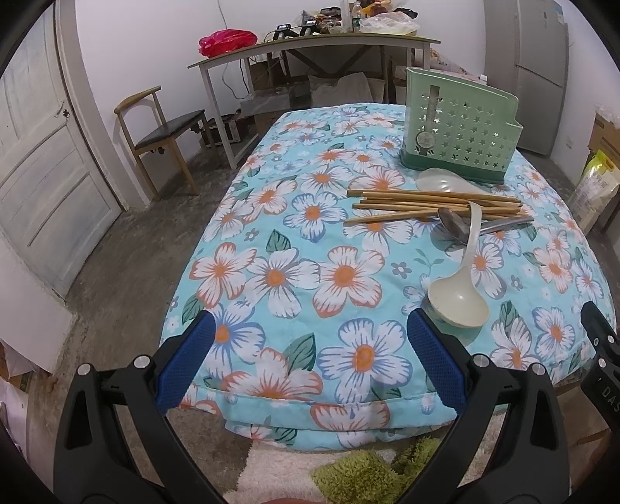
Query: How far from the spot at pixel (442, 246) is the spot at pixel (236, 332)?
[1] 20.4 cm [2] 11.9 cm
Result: 1
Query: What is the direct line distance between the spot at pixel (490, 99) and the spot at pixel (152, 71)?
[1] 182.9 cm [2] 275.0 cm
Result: 1
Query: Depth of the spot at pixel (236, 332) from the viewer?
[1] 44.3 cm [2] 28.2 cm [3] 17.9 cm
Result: 3
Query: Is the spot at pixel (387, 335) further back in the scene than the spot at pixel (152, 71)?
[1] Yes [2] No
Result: 2
